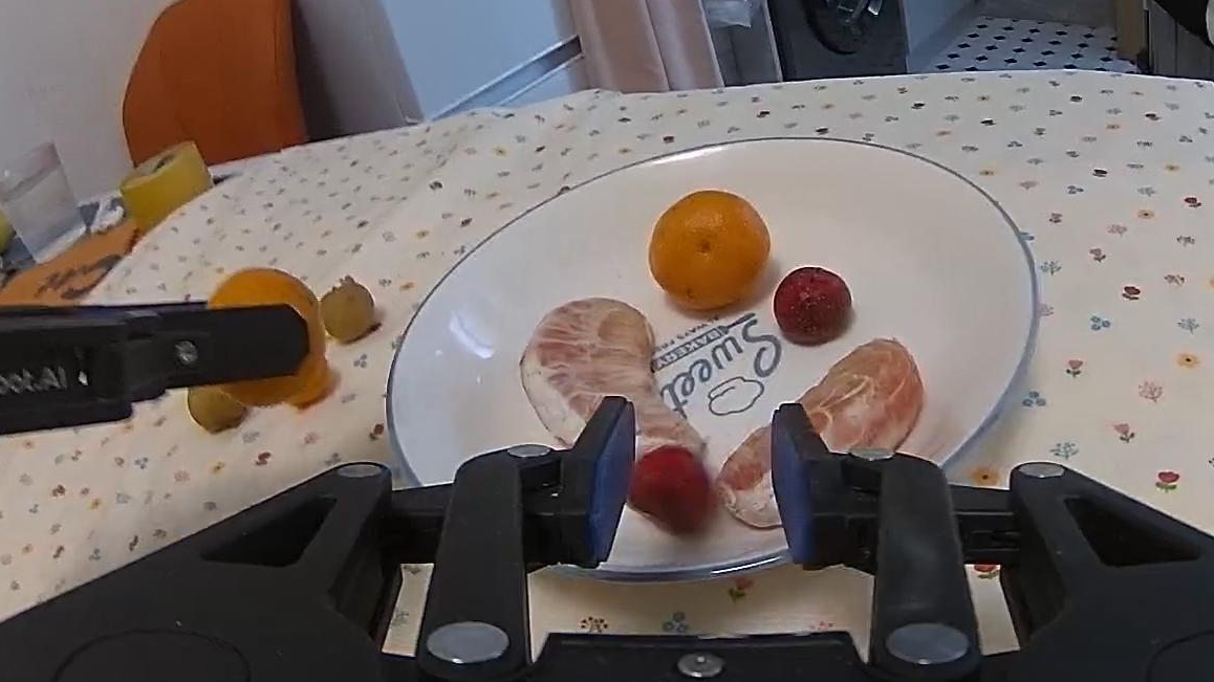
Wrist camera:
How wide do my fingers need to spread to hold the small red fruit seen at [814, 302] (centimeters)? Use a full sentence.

The small red fruit seen at [814, 302] has a width of 2.6 centimeters.

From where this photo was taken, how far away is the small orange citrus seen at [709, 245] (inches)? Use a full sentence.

The distance between the lens and the small orange citrus seen at [709, 245] is 10.5 inches.

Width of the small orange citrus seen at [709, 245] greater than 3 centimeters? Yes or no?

Yes.

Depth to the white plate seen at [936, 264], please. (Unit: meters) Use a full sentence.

The z-distance from the camera to the white plate seen at [936, 264] is 0.252 meters.

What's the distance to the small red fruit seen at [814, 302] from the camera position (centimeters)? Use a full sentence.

The small red fruit seen at [814, 302] has a depth from the camera of 25.1 centimeters.

